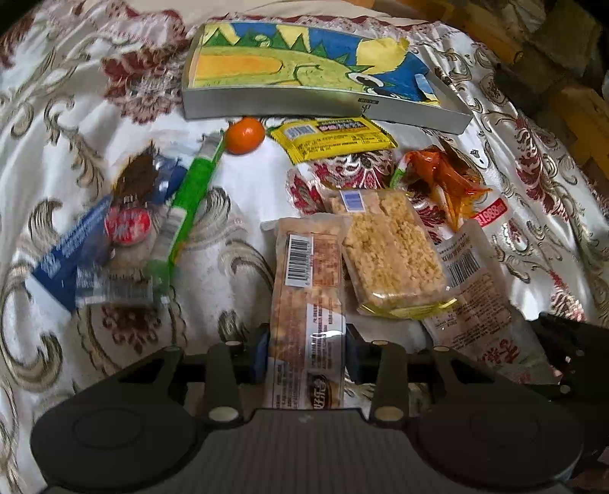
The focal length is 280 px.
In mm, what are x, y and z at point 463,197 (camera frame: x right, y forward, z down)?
(141, 223, -60)

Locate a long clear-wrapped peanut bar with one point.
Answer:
[308, 296]

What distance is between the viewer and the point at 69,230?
0.420 feet

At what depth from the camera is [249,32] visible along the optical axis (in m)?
0.328

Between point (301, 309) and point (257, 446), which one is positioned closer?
point (257, 446)

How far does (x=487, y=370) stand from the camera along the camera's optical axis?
2.90 inches

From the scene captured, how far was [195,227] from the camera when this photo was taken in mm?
169

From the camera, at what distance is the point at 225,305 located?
160 mm

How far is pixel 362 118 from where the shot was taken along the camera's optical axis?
0.851ft

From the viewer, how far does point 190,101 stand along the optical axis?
0.210 metres

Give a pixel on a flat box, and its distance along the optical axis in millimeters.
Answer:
(304, 76), 305 millimeters

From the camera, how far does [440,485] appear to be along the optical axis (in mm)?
35

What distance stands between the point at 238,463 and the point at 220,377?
0.113 feet

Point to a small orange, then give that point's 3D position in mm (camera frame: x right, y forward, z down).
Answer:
(244, 136), at (-49, 201, -100)

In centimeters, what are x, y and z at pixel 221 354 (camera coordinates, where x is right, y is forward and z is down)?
(-2.9, 8.9, 3.1)

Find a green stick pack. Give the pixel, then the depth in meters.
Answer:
(190,205), 0.165 meters

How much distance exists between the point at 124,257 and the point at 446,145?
273mm

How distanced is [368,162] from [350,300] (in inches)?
5.25

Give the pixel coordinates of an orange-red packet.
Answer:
(445, 178)

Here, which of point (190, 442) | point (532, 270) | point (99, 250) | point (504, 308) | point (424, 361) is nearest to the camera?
point (190, 442)

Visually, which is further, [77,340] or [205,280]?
[205,280]

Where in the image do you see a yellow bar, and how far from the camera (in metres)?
(335, 139), 0.224 metres
